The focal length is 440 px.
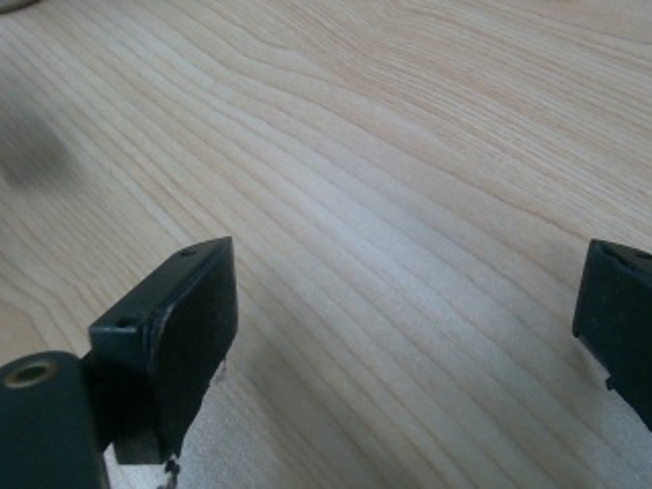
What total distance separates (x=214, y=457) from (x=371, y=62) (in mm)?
136

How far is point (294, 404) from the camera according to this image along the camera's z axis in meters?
0.103

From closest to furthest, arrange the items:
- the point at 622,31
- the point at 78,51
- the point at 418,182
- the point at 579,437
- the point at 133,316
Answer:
1. the point at 133,316
2. the point at 579,437
3. the point at 418,182
4. the point at 622,31
5. the point at 78,51

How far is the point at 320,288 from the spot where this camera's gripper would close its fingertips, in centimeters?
2.1

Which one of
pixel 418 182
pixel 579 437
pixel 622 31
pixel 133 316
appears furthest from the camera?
pixel 622 31

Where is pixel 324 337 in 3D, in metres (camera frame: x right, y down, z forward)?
(0.000, 0.023, 0.110)

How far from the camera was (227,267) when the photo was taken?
0.090 metres

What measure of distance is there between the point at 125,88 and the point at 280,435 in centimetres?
14.0

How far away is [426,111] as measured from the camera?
145mm

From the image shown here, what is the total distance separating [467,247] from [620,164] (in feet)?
0.181

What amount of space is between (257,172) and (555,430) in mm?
107

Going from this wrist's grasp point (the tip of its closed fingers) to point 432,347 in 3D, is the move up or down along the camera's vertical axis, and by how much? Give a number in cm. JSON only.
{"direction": "down", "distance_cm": 1.8}

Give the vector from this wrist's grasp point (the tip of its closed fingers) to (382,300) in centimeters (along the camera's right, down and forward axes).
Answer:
(-0.4, 0.8, 0.2)

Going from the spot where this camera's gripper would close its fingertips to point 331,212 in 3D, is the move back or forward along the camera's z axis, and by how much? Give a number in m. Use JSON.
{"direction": "forward", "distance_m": 0.018}

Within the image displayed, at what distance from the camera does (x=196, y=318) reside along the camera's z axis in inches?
3.01

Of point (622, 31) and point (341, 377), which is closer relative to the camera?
point (341, 377)

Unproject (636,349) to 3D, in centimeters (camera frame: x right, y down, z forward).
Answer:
(5.3, 1.8, 7.1)

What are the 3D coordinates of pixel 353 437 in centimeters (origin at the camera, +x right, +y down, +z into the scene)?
(0.6, 4.3, 9.8)

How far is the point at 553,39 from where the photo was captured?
0.512 ft

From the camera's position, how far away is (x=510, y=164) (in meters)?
0.130

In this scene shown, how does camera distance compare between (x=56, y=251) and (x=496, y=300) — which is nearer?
(x=496, y=300)

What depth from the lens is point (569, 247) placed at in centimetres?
11.3

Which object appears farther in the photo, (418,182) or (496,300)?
(418,182)

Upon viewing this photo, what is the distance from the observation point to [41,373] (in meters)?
0.062

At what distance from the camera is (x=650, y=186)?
11.9 centimetres

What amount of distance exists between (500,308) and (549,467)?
0.036m

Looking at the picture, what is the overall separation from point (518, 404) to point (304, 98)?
11.7 centimetres
